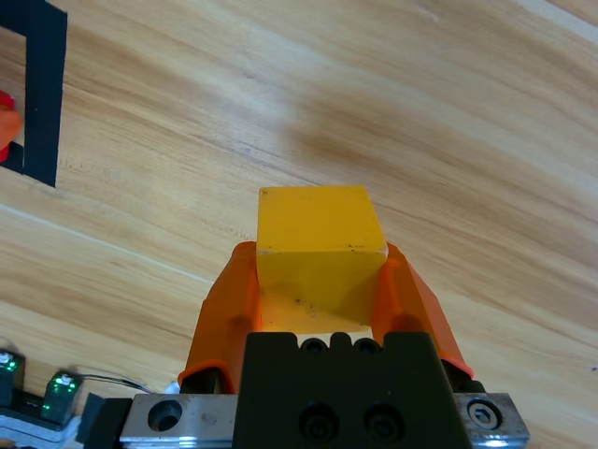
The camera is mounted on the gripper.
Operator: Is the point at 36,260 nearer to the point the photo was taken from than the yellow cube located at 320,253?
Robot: No
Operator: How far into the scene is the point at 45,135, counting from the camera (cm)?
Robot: 21.3 centimeters
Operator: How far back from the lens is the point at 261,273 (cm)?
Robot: 12.2 centimeters
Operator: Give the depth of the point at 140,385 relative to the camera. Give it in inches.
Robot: 12.6 inches
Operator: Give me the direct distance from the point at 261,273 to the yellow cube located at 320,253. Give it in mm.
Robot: 21 millimeters
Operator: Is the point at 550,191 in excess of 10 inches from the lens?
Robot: No
